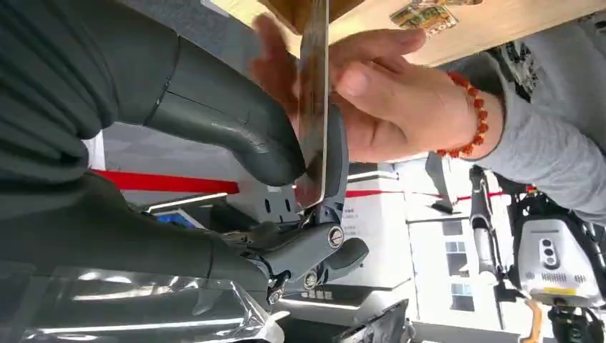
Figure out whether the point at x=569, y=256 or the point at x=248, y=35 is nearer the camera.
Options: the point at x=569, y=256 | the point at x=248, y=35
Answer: the point at x=248, y=35
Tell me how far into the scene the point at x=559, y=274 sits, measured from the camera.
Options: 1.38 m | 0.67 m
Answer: 1.38 m
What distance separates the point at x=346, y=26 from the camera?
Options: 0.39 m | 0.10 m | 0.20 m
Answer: 0.39 m
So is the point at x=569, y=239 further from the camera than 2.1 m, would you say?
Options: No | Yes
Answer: No
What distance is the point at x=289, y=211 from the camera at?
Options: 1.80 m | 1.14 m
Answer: 1.14 m
